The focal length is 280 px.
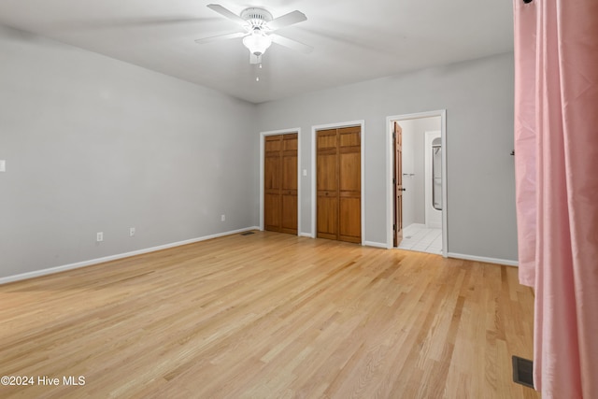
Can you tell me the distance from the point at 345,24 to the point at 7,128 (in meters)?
3.77

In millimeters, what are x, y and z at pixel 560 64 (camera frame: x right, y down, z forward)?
(647, -336, 700)

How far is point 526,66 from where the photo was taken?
1218mm

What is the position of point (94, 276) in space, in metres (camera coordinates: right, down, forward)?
(-2.34, 0.88, 3.24)

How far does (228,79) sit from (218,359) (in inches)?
165

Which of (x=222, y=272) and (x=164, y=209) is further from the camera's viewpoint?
(x=164, y=209)

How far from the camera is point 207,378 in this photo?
5.05 ft

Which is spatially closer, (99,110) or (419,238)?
(99,110)

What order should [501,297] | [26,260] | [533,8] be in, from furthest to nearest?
[26,260]
[501,297]
[533,8]

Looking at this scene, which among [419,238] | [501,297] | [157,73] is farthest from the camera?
[419,238]

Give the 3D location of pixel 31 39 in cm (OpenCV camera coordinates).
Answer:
(-299, -179, 316)

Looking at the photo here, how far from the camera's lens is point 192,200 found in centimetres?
493

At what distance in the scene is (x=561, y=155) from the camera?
29.6 inches

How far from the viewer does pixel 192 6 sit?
266 centimetres

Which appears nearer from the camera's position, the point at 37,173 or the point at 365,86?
the point at 37,173

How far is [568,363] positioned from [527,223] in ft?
2.20

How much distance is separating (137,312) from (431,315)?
7.85ft

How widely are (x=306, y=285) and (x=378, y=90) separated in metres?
3.34

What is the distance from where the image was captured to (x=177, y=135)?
4.65 meters

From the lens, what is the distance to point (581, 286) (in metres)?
0.67

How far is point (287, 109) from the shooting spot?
5.62m

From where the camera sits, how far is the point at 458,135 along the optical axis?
12.9 ft

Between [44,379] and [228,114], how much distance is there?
4.78 meters
